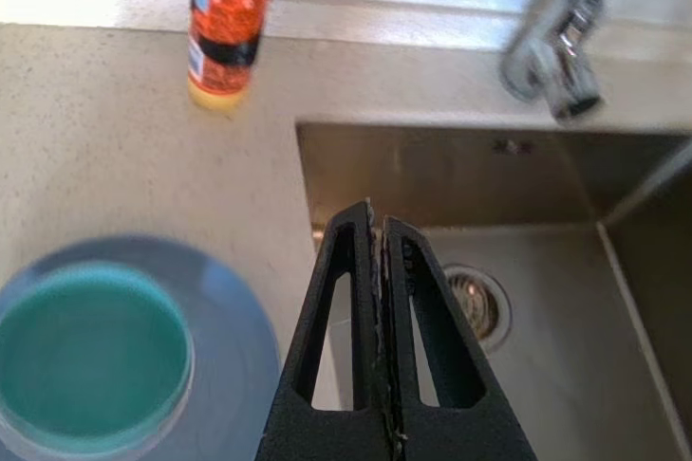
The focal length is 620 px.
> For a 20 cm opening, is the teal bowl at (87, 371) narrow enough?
yep
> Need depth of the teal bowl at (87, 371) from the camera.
approx. 383 mm
